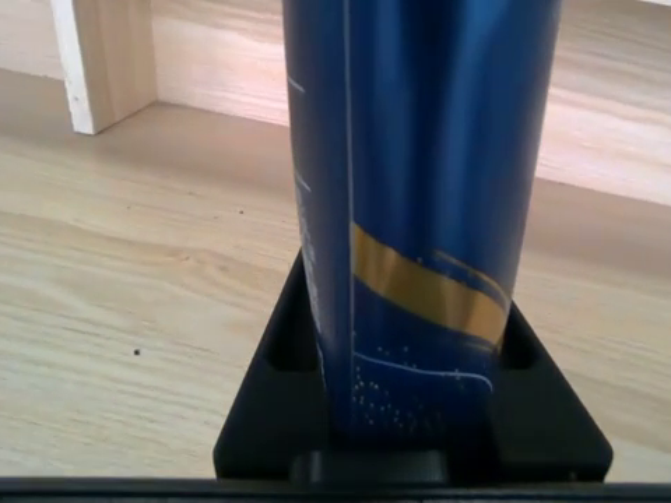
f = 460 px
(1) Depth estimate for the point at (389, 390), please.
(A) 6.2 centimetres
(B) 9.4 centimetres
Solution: (A) 6.2 centimetres
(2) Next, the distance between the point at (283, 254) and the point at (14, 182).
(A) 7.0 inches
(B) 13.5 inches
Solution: (A) 7.0 inches
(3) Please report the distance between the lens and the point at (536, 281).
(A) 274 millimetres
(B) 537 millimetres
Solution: (A) 274 millimetres
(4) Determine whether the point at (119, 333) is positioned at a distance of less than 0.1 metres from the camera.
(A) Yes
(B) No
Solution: (B) No
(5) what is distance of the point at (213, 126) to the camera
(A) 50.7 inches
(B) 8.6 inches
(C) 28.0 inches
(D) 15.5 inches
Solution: (D) 15.5 inches
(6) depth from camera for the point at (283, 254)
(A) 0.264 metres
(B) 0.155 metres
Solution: (A) 0.264 metres
